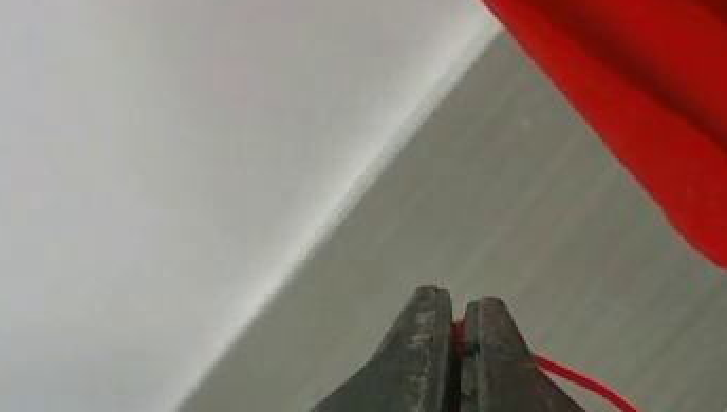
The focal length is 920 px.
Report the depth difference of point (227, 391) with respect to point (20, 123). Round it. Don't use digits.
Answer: sixteen centimetres
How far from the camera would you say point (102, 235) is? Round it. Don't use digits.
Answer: sixty centimetres
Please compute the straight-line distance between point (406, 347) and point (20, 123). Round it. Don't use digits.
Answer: forty-six centimetres
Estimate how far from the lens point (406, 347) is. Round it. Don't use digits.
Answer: eleven centimetres
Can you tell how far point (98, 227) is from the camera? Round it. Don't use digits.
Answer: fifty-nine centimetres
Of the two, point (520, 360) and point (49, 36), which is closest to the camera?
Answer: point (520, 360)
